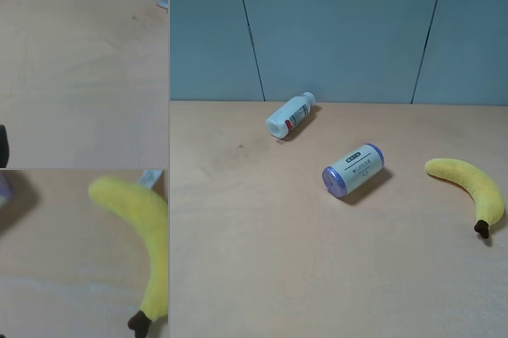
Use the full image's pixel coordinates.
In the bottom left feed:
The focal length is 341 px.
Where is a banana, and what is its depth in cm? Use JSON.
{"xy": [156, 249], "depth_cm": 34.4}
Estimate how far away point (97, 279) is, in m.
0.391
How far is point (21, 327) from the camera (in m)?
0.398
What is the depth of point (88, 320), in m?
0.389
